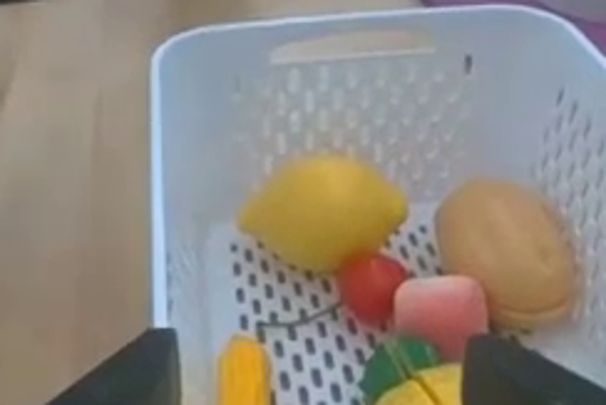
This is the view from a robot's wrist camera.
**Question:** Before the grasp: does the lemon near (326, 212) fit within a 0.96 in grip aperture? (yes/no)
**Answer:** no

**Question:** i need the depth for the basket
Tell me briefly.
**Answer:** That's 12.3 in.

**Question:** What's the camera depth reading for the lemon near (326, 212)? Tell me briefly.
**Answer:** Around 11.6 in.

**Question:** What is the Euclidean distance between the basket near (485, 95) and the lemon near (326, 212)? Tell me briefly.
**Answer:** Around 3.1 in.

